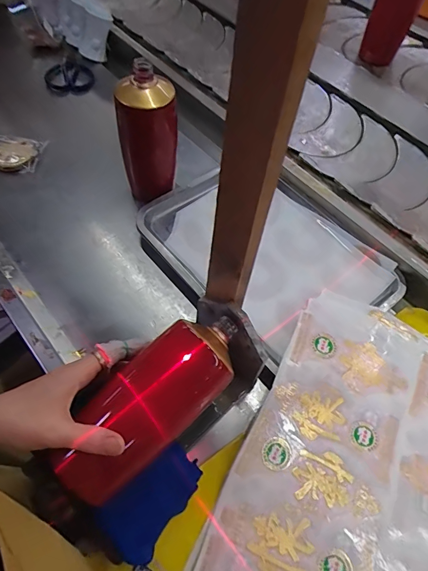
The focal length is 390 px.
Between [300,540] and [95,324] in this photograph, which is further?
[95,324]

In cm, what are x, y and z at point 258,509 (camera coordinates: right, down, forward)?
(4.7, 23.4, 40.2)

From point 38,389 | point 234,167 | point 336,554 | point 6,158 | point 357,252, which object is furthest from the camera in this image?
point 6,158

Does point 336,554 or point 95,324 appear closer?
point 336,554

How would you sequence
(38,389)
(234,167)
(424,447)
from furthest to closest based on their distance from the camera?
(424,447)
(38,389)
(234,167)

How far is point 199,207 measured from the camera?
611mm

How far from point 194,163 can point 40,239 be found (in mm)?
317

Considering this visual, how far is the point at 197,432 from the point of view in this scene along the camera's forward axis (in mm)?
426

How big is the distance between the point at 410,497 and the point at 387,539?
0.05 metres

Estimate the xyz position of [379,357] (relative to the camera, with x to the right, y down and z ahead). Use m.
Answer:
(0.211, 0.092, 0.491)

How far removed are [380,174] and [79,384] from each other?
0.57m

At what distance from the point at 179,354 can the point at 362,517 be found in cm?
26.3

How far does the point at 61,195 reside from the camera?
0.64 meters

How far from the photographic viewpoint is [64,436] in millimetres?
313

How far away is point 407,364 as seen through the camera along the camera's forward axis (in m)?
0.49

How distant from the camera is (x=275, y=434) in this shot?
1.430 ft

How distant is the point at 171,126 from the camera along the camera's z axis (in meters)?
0.54

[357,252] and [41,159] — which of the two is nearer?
[357,252]

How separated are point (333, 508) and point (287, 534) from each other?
5.6cm

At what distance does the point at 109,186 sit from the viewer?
0.68 m

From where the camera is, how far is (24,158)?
64.3 centimetres

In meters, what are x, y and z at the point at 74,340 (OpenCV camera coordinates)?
(-0.179, 0.071, 0.496)

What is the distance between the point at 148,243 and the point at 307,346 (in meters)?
0.27
